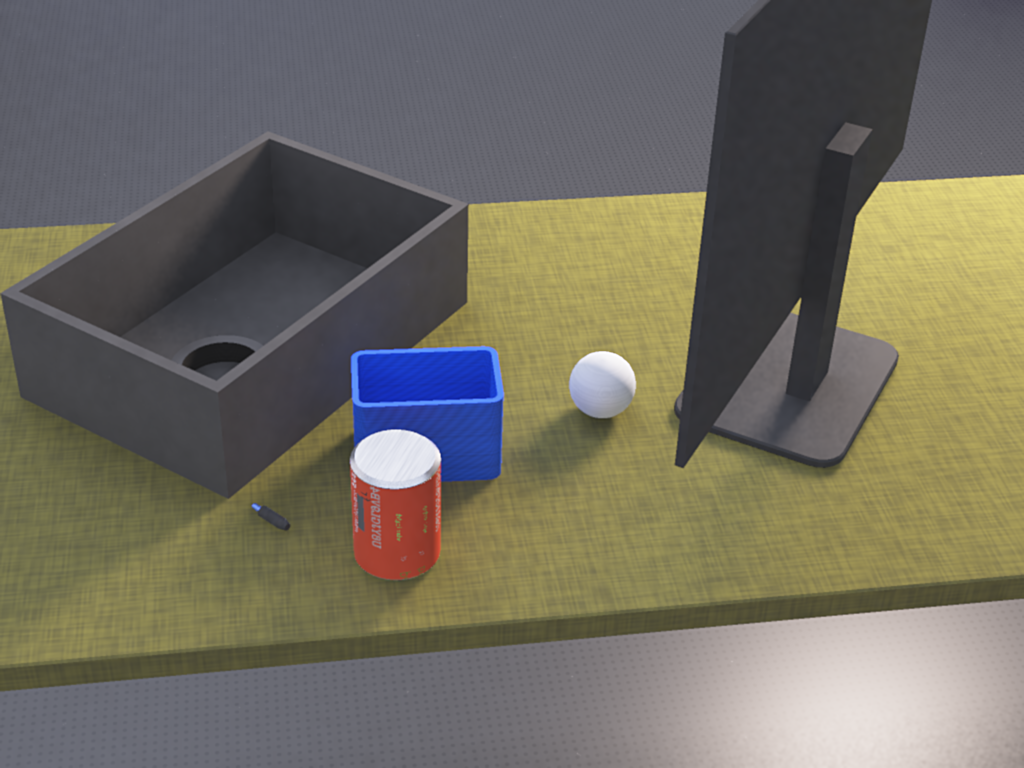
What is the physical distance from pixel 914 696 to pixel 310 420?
999 millimetres

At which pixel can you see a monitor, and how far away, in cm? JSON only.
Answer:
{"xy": [795, 224], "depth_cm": 140.4}

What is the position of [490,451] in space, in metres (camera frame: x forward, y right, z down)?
(1.457, -0.019, 0.061)

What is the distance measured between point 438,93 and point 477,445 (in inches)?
82.25

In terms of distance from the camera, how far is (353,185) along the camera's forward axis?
1.692 metres

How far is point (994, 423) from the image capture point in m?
1.565

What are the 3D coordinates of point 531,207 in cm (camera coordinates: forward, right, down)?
(186.1, 2.2, -20.3)

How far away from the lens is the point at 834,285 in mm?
1503

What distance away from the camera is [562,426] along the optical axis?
154.2 cm

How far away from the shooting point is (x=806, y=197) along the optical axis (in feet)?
4.628

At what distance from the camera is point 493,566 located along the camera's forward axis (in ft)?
4.547

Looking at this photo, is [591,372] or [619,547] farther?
[591,372]

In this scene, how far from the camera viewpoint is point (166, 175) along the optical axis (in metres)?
3.121

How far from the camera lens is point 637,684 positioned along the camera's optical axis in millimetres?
2113

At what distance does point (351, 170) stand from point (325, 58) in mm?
1938

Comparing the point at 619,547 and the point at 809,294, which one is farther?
the point at 809,294

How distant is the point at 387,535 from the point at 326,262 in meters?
0.500

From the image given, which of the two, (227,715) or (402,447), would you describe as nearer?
(402,447)

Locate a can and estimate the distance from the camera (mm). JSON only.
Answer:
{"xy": [396, 504], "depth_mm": 1312}
